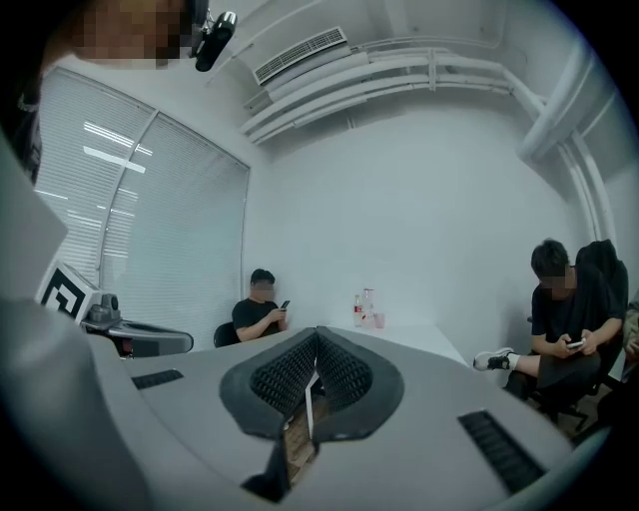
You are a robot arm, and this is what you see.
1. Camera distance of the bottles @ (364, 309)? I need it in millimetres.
Approximately 1021 mm.
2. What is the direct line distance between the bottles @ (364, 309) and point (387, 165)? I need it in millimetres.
Approximately 1189 mm.
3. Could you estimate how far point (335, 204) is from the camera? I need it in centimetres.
Approximately 128.5 cm.
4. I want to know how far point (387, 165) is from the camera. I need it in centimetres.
Approximately 111.0 cm.
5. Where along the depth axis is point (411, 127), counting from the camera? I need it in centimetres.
Approximately 102.2 cm.
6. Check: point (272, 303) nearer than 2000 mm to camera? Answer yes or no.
Yes.
